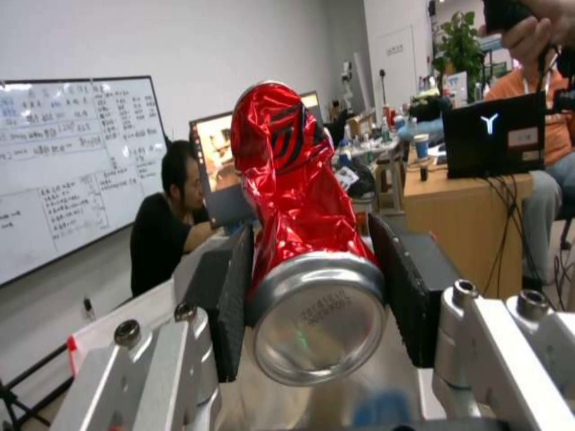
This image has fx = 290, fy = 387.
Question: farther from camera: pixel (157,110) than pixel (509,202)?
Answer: yes

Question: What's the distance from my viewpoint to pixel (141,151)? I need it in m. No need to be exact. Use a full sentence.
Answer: Along the camera's viewing axis, pixel (141,151) is 2.6m out.

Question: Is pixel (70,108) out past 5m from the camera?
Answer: no

